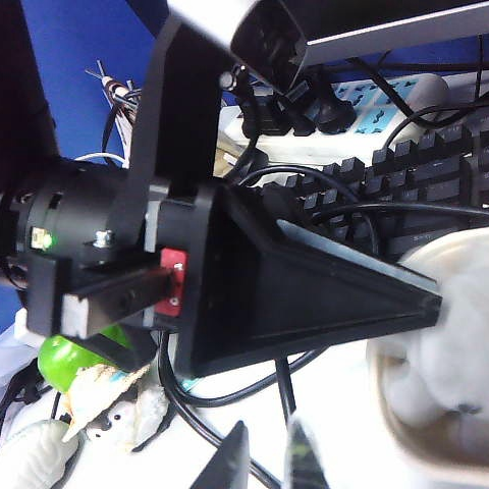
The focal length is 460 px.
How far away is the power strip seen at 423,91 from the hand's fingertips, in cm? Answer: 38.2 centimeters
